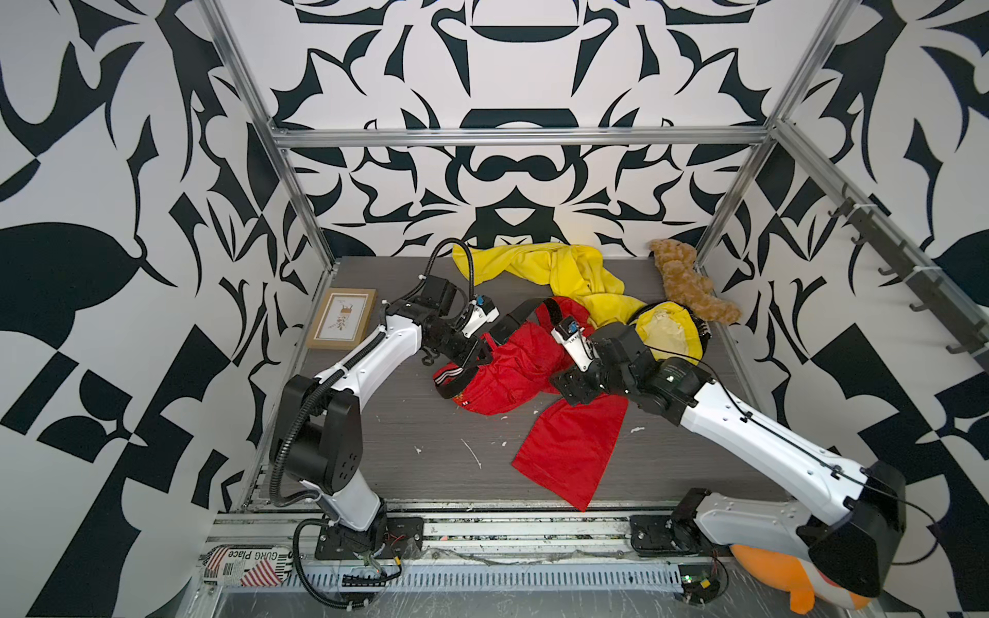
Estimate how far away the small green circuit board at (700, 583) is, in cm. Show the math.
Endpoints: (681, 584), (719, 582)
True span ≈ 6.9 cm
Span in the image = sqrt((719 - 681)^2 + (584 - 582)^2) = 38 px
Focal length ≈ 390 px
Depth = focal length * true span / span in the image = 390 * 6.9 / 38 = 70.8 cm
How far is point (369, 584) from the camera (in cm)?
73.4
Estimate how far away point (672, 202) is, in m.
1.110
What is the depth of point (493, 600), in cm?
69.7
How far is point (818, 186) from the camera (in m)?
0.779
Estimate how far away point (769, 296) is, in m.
0.959
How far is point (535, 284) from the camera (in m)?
1.148
